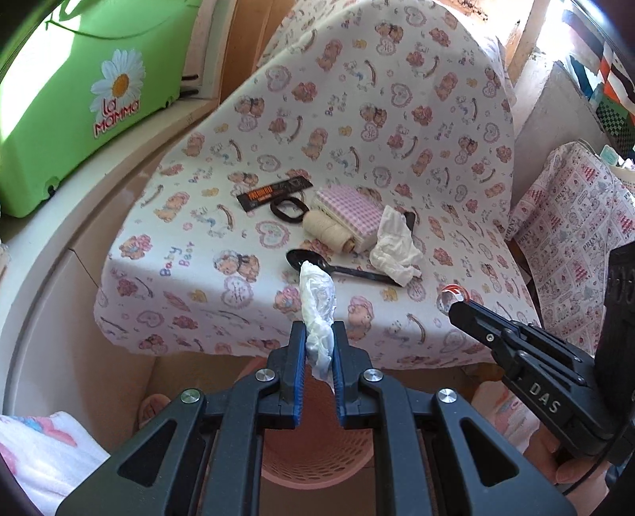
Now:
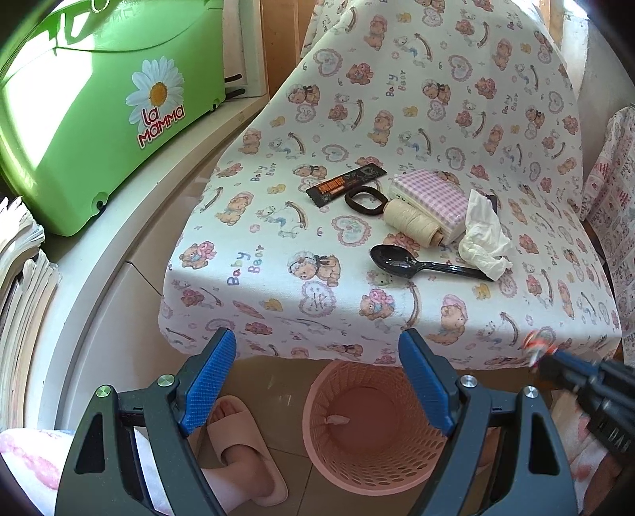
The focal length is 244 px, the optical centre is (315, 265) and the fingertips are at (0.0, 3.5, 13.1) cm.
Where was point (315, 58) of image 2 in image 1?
[267, 74]
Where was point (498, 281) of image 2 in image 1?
[406, 286]
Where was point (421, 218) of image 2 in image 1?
[336, 228]
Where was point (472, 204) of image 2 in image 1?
[385, 218]
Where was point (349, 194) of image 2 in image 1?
[274, 202]
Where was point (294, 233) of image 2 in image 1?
[222, 233]
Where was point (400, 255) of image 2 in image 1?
[313, 258]
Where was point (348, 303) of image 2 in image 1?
[264, 296]
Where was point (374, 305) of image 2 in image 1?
[287, 300]
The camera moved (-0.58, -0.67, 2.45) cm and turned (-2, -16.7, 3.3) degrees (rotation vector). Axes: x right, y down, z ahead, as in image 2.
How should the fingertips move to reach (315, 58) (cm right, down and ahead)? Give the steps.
Match in image 1: (267, 74)
Lens distortion: too large to triangulate
Estimated depth ≈ 19.3 cm
Right of the camera ≈ 0.0 cm
Down from the camera ≈ -22.2 cm
From the fingertips = (right, down, depth) − fingertips = (0.0, -22.2, 19.3) − (0.0, 3.5, 13.1) = (0.0, -25.7, 6.2) cm
Is that point where the fingertips would close? no
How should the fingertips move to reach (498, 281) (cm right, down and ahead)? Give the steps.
Match in image 1: (406, 286)
Lens distortion: too large to triangulate
Estimated depth ≈ 16.8 cm
Right of the camera ≈ 15.8 cm
Down from the camera ≈ 1.4 cm
From the fingertips = (right, down, depth) − fingertips = (15.8, 1.4, 16.8) − (0.0, 3.5, 13.1) = (15.8, -2.1, 3.7) cm
Is that point where the fingertips would close? no
